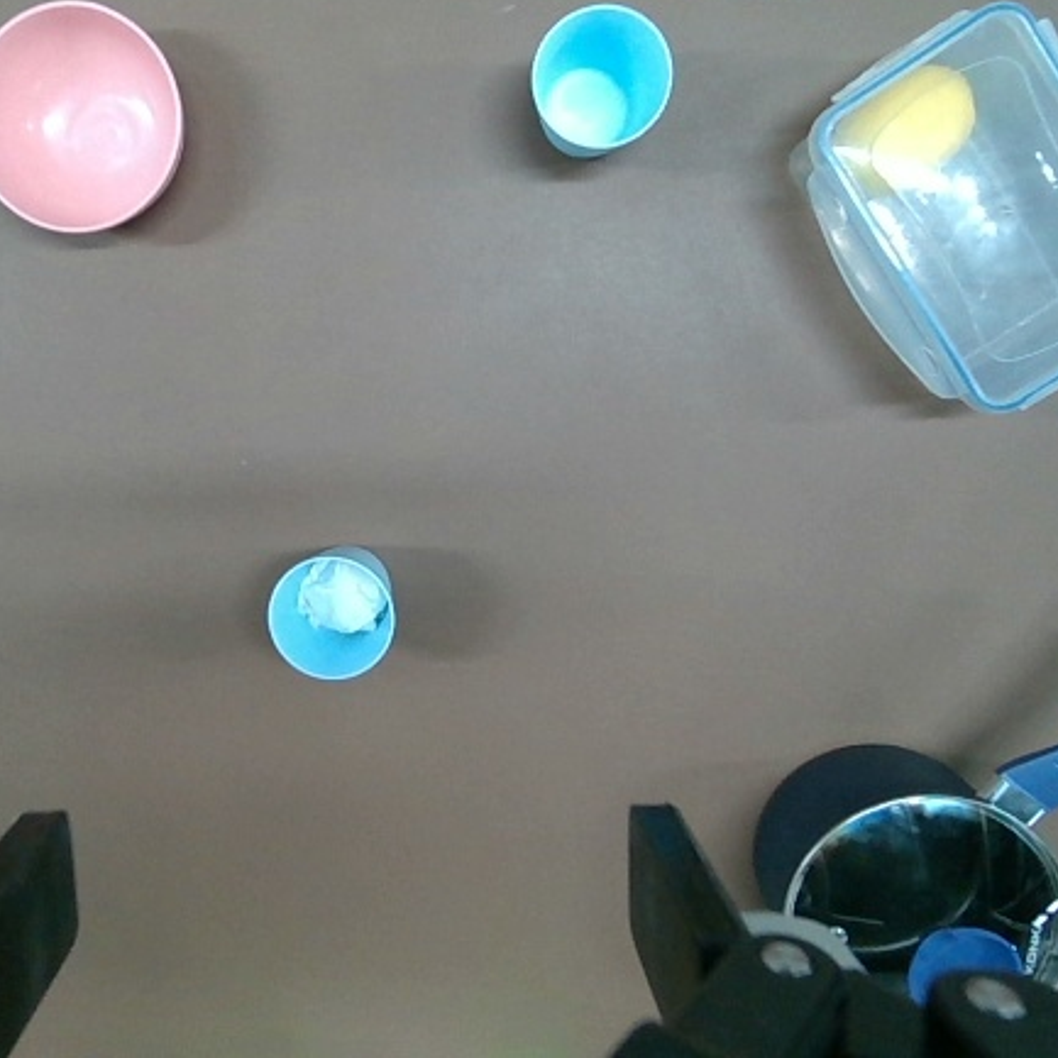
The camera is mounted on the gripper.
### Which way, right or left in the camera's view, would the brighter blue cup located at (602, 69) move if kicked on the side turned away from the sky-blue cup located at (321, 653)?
left

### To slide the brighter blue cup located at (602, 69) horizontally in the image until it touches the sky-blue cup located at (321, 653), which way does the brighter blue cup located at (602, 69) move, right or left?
left

